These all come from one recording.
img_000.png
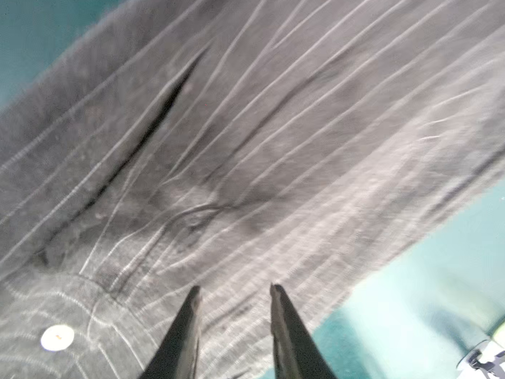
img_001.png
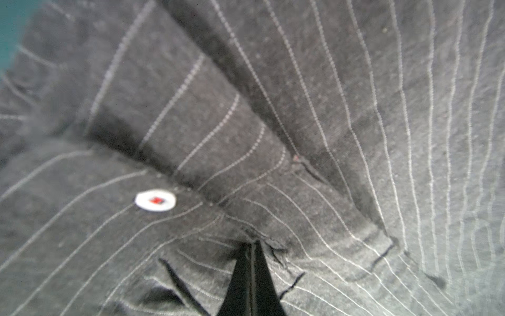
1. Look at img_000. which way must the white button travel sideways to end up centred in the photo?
right
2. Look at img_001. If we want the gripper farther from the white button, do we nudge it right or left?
right
